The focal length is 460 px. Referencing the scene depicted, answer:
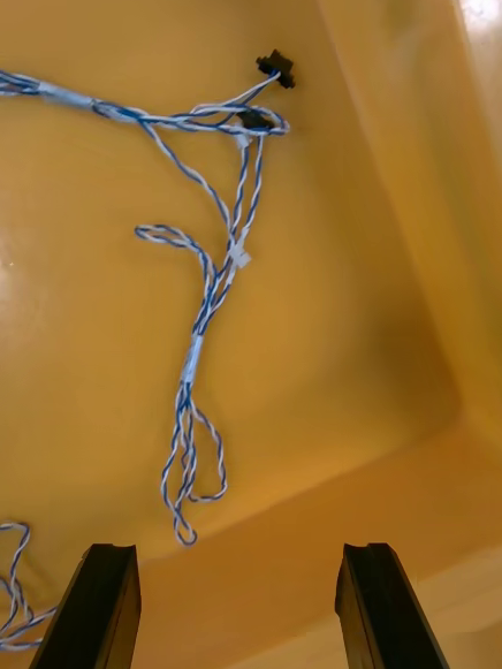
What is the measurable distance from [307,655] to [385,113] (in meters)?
0.196

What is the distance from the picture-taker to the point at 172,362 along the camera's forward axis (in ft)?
0.623

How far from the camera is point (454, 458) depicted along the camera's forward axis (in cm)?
19.9

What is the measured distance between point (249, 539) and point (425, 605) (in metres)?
0.078

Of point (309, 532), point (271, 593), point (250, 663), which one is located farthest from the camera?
point (309, 532)

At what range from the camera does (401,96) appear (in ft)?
0.517

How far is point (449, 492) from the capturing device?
0.185m

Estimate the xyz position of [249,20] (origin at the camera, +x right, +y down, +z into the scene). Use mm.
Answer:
(-1, -114, 163)

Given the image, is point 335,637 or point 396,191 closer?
point 335,637

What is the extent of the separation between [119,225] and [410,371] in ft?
0.455

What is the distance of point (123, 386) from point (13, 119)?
10.9cm

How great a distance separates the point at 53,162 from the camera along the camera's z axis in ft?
0.548

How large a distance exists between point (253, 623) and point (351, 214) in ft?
0.527

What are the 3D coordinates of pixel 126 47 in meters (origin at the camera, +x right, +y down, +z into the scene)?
(-0.045, -0.103, 0.161)

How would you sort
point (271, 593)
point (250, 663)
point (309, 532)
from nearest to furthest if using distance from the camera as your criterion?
point (250, 663), point (271, 593), point (309, 532)

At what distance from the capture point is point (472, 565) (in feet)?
0.508

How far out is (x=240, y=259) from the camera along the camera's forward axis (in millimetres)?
172

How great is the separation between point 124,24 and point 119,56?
0.011 m

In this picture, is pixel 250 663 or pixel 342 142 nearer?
pixel 250 663

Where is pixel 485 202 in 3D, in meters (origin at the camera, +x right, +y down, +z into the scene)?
(0.072, -0.041, 0.140)

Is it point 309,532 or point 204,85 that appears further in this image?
point 309,532

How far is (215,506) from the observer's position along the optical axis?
20.9cm

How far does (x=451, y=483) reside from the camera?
0.188 m
